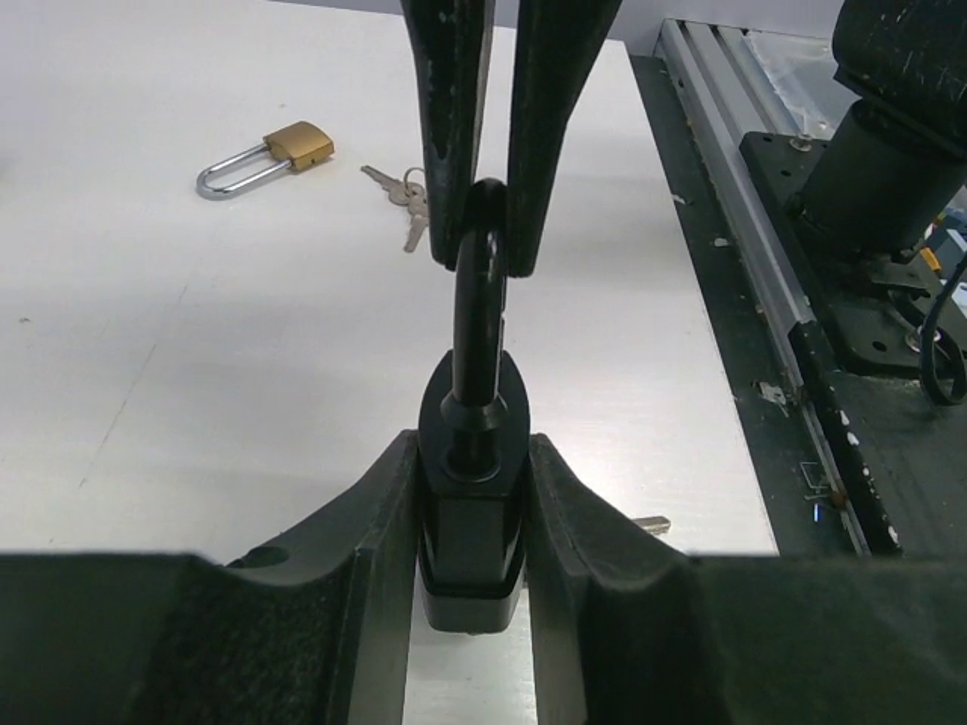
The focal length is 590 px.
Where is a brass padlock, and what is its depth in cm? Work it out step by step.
Pixel: (296, 144)
Endpoints: (197, 189), (326, 135)
Size in the image = √((326 − 197)² + (189 − 135)²) = 140 px
Actual size ≈ 7.5 cm
Distance from the camera = focal length × actual size ÷ size in the image = 590 × 7.5 ÷ 140 = 31.6 cm
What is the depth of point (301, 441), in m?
0.21
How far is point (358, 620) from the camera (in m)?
0.06
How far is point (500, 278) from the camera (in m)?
0.11
